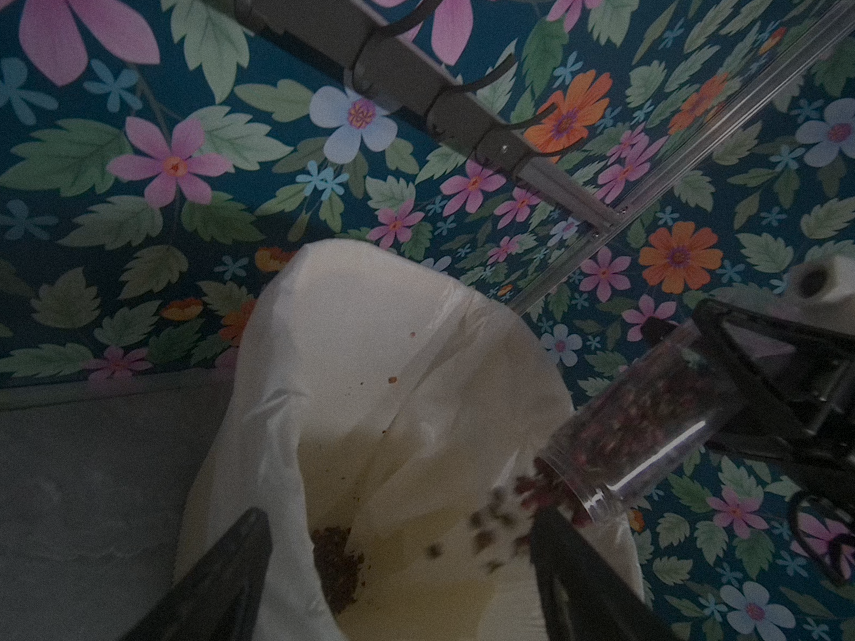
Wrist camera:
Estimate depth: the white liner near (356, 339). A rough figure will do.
roughly 30 centimetres
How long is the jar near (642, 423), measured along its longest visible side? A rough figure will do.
roughly 11 centimetres
